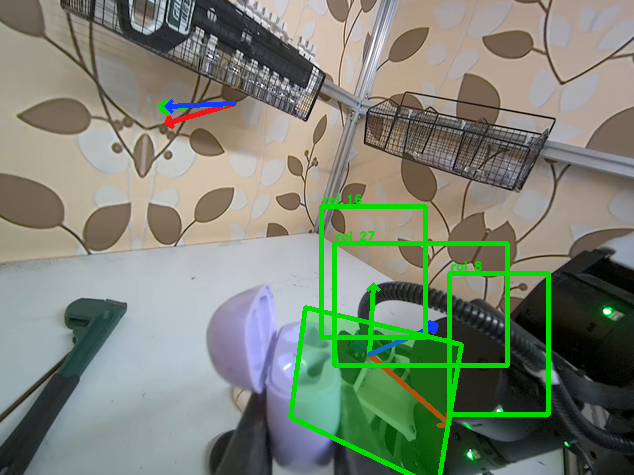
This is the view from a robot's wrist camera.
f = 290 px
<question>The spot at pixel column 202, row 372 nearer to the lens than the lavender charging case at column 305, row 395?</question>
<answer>no</answer>
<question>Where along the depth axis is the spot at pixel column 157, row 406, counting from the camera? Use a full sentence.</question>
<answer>Judging by eye, the spot at pixel column 157, row 406 is 29.5 cm from the camera.</answer>
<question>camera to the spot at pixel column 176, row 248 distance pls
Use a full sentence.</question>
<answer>The depth of the spot at pixel column 176, row 248 is 60.6 cm.</answer>
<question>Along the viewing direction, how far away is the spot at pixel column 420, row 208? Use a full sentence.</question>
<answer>From the viewpoint of this photo, the spot at pixel column 420, row 208 is 83.5 cm away.</answer>
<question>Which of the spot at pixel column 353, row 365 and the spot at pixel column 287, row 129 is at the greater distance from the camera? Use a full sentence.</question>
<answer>Between the spot at pixel column 353, row 365 and the spot at pixel column 287, row 129, the one lying at greater depth is the spot at pixel column 287, row 129.</answer>
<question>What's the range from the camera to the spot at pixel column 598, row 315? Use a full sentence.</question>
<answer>From where the picture was taken, the spot at pixel column 598, row 315 is about 19.7 cm away.</answer>
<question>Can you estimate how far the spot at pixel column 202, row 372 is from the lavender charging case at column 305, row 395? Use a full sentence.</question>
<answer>Measured in 3D, the distance from the lavender charging case at column 305, row 395 to the spot at pixel column 202, row 372 is 34.1 cm.</answer>
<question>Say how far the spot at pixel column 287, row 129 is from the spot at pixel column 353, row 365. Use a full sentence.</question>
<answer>The distance from the spot at pixel column 287, row 129 to the spot at pixel column 353, row 365 is 63.9 cm.</answer>
